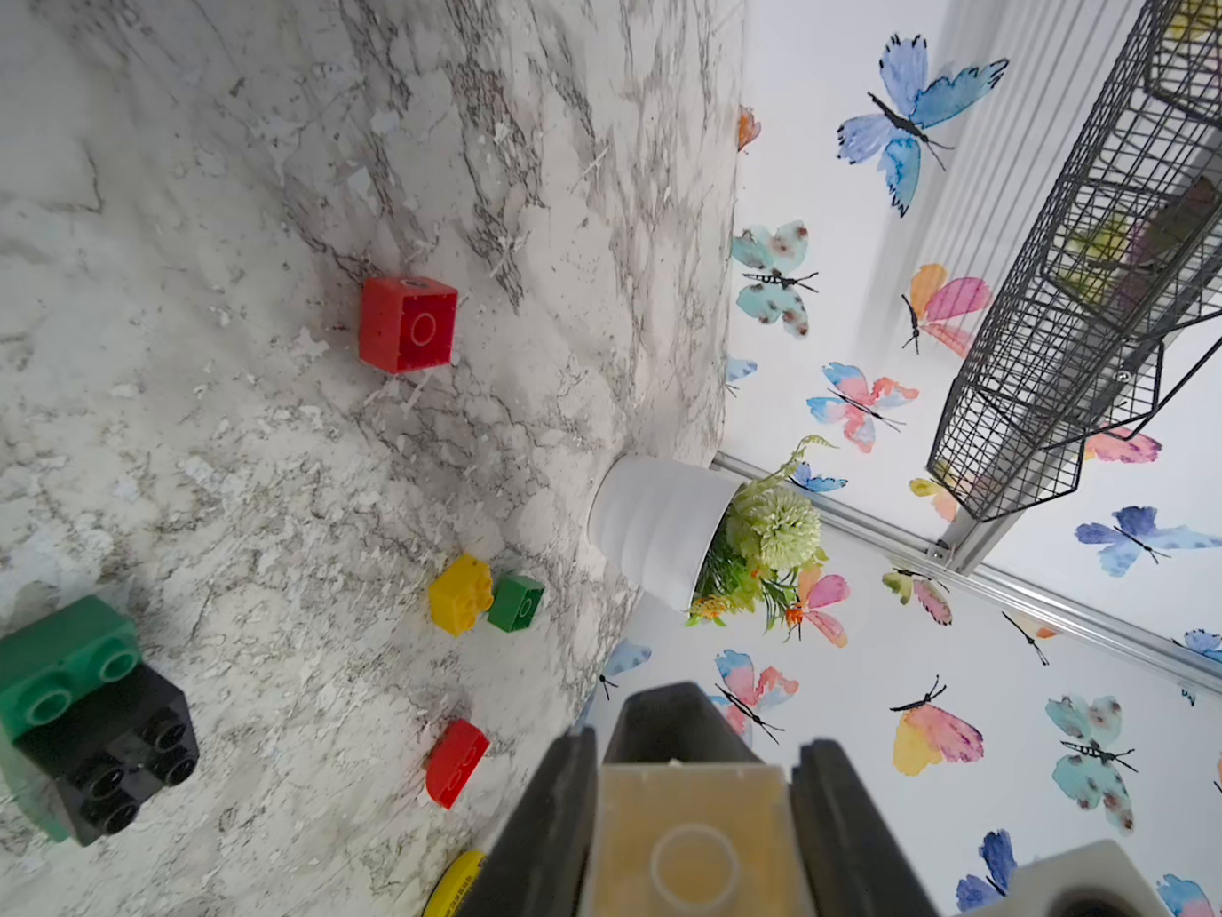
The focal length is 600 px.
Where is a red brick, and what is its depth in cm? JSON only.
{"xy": [408, 323], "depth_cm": 24.2}
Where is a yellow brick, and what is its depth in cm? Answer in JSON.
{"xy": [458, 592], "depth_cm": 35.4}
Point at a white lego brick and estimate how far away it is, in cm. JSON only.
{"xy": [687, 867], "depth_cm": 6.5}
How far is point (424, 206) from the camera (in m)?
0.26
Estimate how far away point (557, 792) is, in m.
0.07
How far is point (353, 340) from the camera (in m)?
0.25
